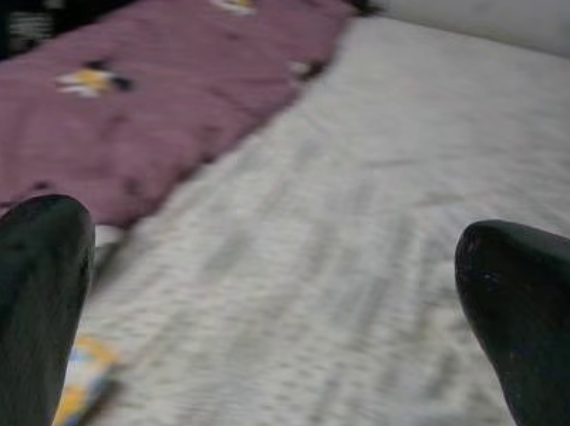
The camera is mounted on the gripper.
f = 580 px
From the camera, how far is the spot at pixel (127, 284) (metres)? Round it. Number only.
0.53

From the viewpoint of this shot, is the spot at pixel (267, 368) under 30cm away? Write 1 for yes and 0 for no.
0

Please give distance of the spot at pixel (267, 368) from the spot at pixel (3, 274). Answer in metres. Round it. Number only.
0.43

